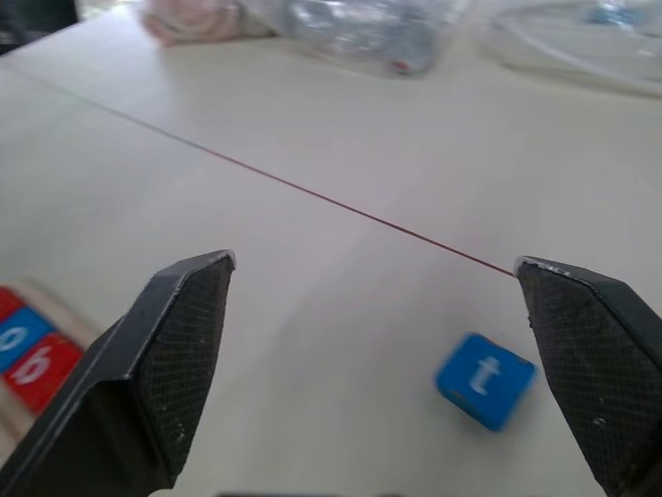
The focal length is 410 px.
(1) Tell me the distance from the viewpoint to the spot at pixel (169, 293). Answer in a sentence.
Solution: Looking through the camera, the spot at pixel (169, 293) is about 2.8 inches away.
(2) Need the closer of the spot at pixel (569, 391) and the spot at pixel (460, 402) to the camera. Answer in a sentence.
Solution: In the depth comparison of the spot at pixel (569, 391) and the spot at pixel (460, 402), the closer one is the spot at pixel (569, 391).
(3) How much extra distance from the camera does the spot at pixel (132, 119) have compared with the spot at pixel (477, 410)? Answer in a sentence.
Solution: The camera's distance to the spot at pixel (132, 119) is greater than its distance to the spot at pixel (477, 410) by 9.0 inches.
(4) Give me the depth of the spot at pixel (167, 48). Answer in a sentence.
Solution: Along the camera's viewing axis, the spot at pixel (167, 48) is 18.4 inches out.
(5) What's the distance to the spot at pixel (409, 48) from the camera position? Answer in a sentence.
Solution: In camera coordinates, the spot at pixel (409, 48) has a depth of 13.1 inches.
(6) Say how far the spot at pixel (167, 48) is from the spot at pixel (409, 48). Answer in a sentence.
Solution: Going straight from the spot at pixel (167, 48) to the spot at pixel (409, 48) covers 11.5 inches.
